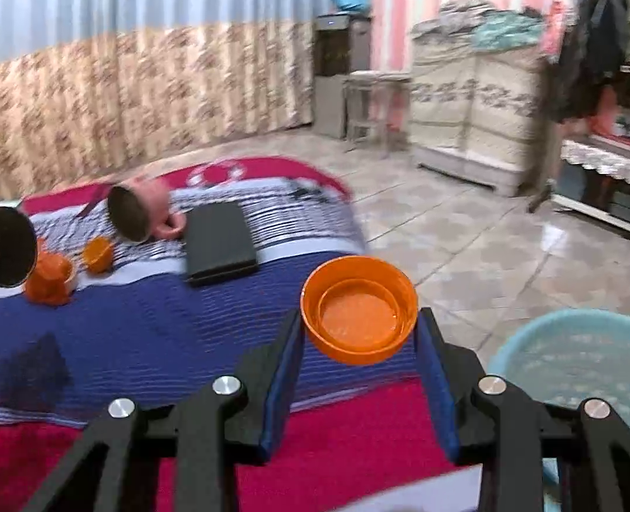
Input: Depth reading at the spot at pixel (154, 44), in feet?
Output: 6.5 ft
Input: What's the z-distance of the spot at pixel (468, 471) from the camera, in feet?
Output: 0.6 ft
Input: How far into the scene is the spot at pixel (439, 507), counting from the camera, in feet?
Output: 0.5 ft
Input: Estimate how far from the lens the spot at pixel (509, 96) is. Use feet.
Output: 5.0 ft
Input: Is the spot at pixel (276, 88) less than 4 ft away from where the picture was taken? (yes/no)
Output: no
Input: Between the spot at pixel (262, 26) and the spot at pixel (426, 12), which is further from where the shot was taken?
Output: the spot at pixel (262, 26)
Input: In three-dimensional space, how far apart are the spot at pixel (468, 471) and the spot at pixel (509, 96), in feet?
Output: 6.1 ft
